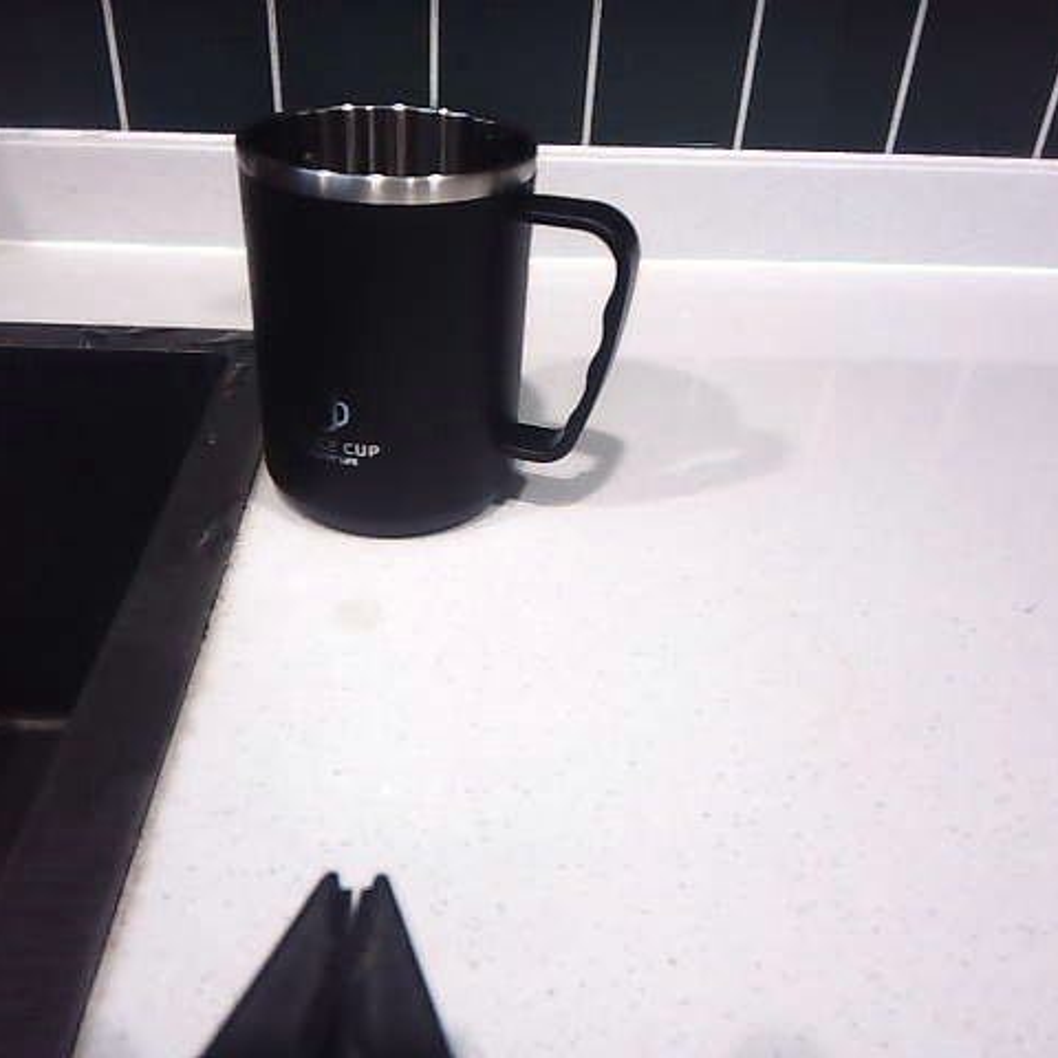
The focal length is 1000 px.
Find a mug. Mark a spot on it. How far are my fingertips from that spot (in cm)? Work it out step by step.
Where the fingertips would meet: pixel (366, 916), depth ≈ 9.6 cm
Mug: pixel (386, 320), depth ≈ 26.6 cm
Ahead = object depth - fingertip depth = 26.6 - 9.6 = 17.0 cm
Right of the fingertips ≈ -1.1 cm
Down from the fingertips ≈ -9.2 cm
Straight-line distance = √(ahead² + right² + down²) = √(17.0² + (-1.1)² + (-9.2)²) = 19.4 cm
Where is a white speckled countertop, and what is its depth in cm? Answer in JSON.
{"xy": [735, 664], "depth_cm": 26.8}
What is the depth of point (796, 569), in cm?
30.4
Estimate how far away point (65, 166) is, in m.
0.500
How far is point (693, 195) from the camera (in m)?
0.511
